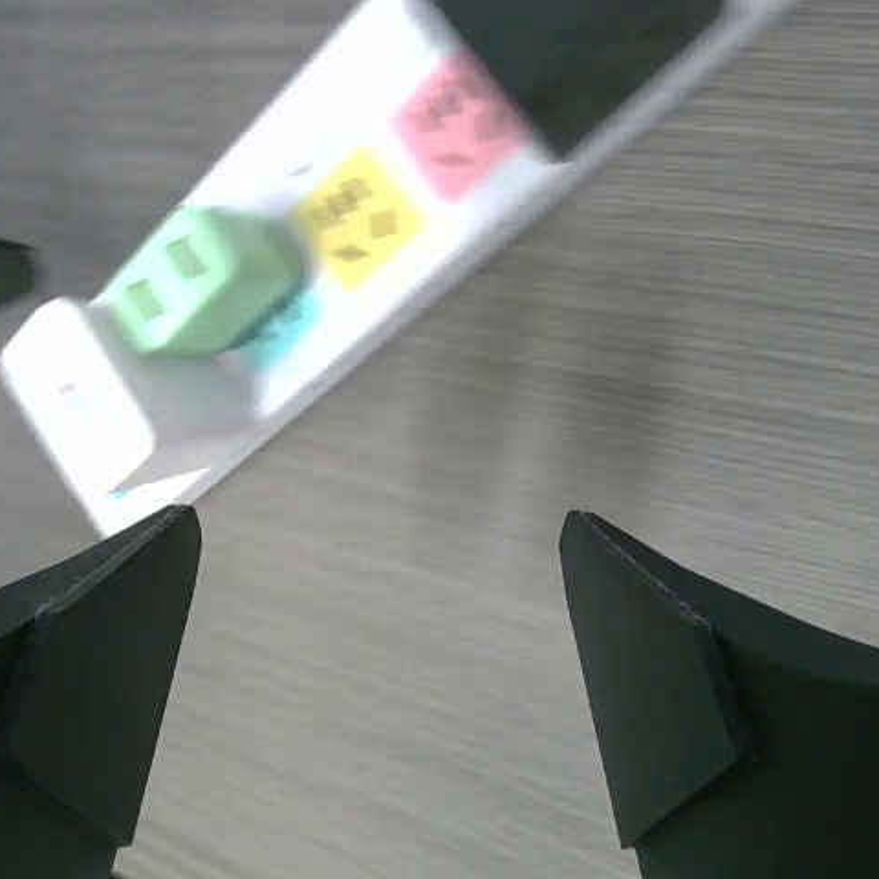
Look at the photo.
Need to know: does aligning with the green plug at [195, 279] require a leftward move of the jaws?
yes
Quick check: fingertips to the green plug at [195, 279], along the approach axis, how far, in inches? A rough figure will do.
3 in ahead.
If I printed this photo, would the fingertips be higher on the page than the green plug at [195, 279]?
No.
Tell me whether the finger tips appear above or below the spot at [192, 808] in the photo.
In the photo, the finger tips are above the spot at [192, 808].
